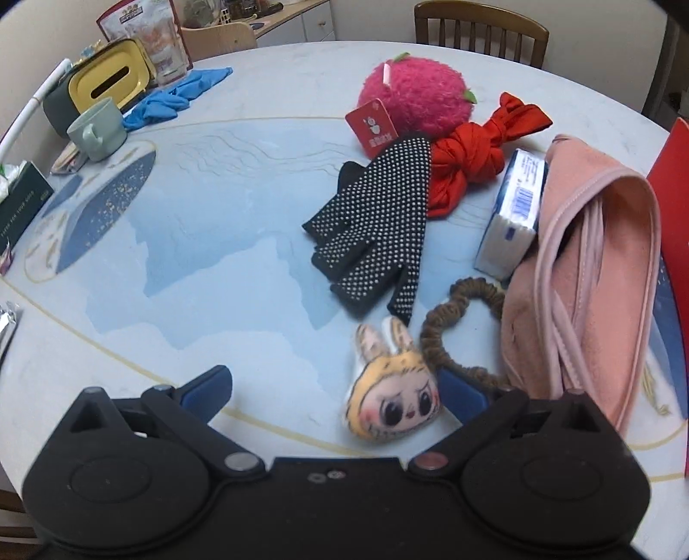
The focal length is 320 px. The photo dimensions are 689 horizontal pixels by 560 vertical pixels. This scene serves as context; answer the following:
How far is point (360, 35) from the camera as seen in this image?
2.833 ft

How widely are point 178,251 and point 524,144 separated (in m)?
0.33

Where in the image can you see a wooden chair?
[482, 13]

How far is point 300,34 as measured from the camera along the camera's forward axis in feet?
2.17

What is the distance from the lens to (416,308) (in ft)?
0.58

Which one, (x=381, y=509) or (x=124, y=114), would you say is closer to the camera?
(x=381, y=509)

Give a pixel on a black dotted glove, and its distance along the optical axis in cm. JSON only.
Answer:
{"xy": [379, 224], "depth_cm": 18.5}

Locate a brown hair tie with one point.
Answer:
[456, 318]

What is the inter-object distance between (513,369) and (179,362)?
0.19 metres

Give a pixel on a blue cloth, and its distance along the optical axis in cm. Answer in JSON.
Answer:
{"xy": [181, 94], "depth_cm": 36.6}

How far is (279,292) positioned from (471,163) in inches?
6.09

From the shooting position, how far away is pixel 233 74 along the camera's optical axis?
0.42 metres

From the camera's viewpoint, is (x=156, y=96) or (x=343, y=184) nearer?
(x=343, y=184)

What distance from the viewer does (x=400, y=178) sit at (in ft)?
0.61

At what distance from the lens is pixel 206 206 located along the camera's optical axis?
0.24 metres

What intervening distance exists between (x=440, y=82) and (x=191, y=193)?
0.744 ft

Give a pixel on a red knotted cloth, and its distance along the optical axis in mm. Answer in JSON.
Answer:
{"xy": [469, 159], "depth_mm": 192}

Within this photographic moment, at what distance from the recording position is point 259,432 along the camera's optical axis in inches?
6.00

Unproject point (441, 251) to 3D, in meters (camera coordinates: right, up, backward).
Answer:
(0.064, 0.025, -0.195)

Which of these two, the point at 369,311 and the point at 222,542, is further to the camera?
the point at 369,311

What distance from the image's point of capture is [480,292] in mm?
172

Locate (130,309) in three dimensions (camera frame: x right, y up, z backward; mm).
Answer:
(-157, -14, -201)

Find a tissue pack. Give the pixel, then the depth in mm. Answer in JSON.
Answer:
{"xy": [514, 211], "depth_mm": 144}
